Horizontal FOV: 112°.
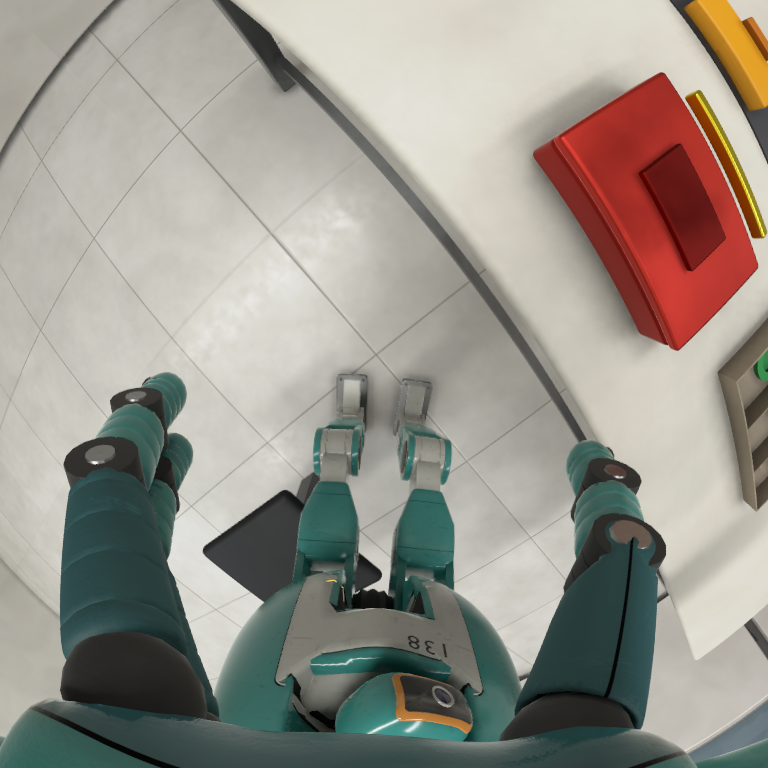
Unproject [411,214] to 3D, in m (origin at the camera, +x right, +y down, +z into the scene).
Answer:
(0.081, -0.497, 1.081)

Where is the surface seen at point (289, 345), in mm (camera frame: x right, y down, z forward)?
(-299, -122, 1217)

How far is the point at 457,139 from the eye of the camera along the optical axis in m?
0.274

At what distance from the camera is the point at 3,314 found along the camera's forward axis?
1.164 m

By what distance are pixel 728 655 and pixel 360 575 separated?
1961 mm

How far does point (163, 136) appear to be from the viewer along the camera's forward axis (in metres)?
0.976

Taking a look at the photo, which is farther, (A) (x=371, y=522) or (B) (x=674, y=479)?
(A) (x=371, y=522)

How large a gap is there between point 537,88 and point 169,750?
39.9cm

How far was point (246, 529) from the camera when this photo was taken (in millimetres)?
877

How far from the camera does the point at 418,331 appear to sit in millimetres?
1199

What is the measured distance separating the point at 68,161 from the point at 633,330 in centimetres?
175.6

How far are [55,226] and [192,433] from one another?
1.005 m

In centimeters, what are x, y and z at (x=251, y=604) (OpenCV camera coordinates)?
(-64.9, 107.9, 164.4)

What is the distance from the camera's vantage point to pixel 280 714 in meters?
0.249

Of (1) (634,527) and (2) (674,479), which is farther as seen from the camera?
(2) (674,479)

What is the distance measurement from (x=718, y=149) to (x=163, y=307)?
1.416 m

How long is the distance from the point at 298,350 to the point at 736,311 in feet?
3.704

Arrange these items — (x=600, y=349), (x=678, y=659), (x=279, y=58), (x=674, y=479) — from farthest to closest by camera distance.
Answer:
(x=678, y=659) → (x=279, y=58) → (x=674, y=479) → (x=600, y=349)

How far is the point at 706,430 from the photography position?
0.361 meters

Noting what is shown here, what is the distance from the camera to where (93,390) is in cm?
127.8

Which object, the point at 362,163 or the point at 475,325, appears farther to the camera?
the point at 475,325

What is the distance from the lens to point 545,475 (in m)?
1.372

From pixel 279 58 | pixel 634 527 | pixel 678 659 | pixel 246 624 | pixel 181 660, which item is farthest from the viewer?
pixel 678 659
